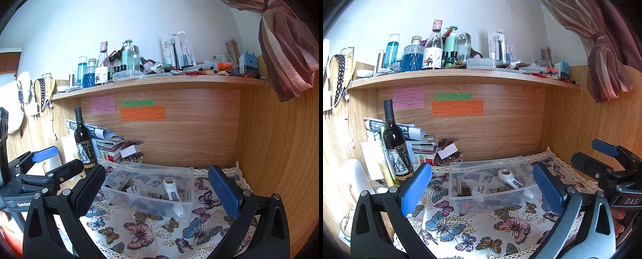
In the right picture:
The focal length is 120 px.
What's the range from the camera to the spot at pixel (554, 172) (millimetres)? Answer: 408 mm
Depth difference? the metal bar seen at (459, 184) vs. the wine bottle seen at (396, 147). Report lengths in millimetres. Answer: 99 mm
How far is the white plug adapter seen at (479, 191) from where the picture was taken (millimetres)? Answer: 304 mm
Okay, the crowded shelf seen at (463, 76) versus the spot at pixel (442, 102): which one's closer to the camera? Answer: The crowded shelf seen at (463, 76)
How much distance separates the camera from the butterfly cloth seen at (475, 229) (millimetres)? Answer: 211 mm
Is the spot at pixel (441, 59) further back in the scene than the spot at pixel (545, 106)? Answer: Nope
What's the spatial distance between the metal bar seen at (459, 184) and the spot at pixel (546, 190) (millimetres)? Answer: 346 mm
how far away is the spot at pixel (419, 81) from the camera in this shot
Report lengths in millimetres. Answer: 291 mm
